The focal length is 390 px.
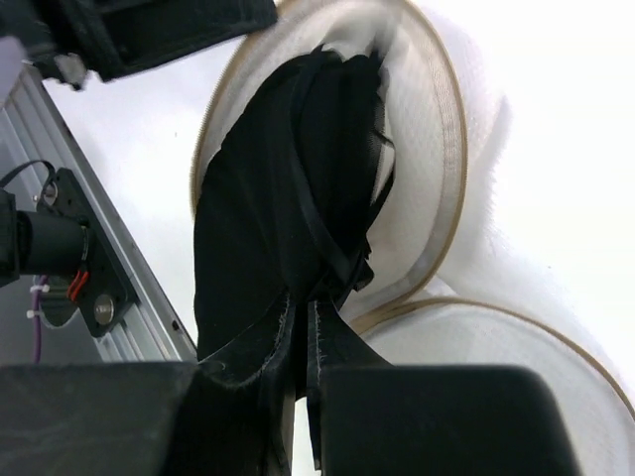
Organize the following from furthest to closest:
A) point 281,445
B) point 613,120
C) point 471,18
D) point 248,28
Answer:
point 471,18 > point 613,120 > point 248,28 > point 281,445

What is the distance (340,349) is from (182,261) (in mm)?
301

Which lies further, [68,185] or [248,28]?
[68,185]

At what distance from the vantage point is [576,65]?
8.49 inches

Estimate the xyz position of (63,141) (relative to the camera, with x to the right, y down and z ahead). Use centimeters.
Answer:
(-31.1, -12.1, 47.2)

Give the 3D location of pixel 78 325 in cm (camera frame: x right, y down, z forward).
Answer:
(-26.2, 9.2, 42.2)

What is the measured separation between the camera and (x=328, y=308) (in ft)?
0.370

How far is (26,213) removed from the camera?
0.354 meters

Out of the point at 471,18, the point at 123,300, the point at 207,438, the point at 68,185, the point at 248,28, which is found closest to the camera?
the point at 207,438

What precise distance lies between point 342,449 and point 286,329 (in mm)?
68

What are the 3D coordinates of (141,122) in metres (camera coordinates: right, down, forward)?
(-0.184, -0.122, 0.402)

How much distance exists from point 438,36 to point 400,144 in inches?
2.84

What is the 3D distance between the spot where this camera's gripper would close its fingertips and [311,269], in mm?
23

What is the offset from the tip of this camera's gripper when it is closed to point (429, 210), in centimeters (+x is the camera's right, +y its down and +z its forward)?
(7.4, -3.8, 9.7)

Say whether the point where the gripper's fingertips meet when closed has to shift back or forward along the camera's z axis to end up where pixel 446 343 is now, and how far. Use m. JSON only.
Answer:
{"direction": "forward", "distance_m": 0.087}

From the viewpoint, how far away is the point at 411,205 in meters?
0.251

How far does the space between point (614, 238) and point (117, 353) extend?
412mm

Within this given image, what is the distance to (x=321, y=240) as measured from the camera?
0.130 meters

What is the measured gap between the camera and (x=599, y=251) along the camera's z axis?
0.204 meters

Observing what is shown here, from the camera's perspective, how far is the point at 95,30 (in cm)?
14.0

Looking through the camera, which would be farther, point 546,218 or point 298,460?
point 546,218

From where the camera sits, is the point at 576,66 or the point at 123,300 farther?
the point at 123,300

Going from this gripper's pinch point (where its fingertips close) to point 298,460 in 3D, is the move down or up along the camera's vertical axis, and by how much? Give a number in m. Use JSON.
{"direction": "down", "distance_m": 0.035}

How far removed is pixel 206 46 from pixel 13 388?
0.171 metres

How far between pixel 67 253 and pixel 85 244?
2.0 cm

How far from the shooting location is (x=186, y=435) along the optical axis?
33mm

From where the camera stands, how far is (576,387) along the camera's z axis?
203mm
